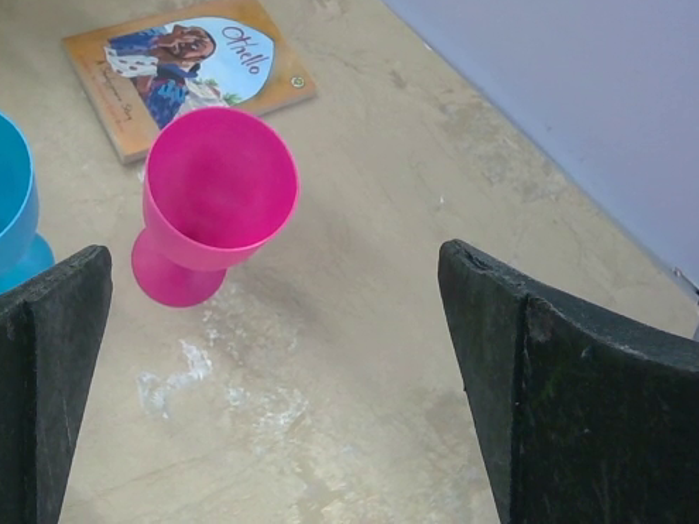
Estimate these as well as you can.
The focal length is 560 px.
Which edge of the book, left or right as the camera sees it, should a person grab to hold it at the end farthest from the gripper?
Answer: Left.
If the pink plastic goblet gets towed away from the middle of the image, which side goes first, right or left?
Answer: Left.
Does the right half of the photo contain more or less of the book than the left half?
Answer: Less.
